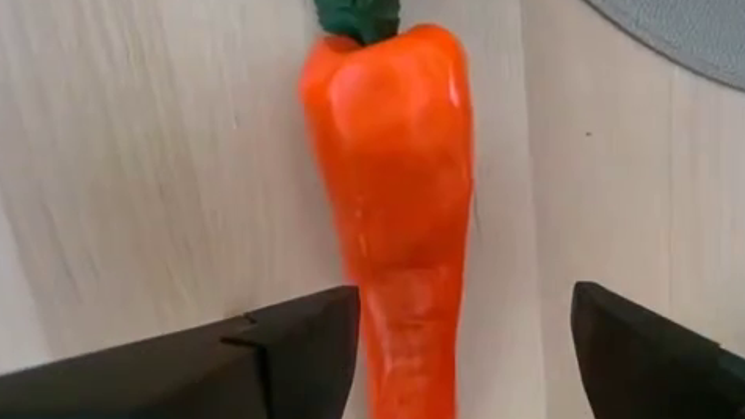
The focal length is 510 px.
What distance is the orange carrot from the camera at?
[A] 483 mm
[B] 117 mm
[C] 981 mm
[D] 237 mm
[B] 117 mm
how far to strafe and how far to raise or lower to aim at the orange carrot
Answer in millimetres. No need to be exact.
Left by 13 mm, then up by 17 mm
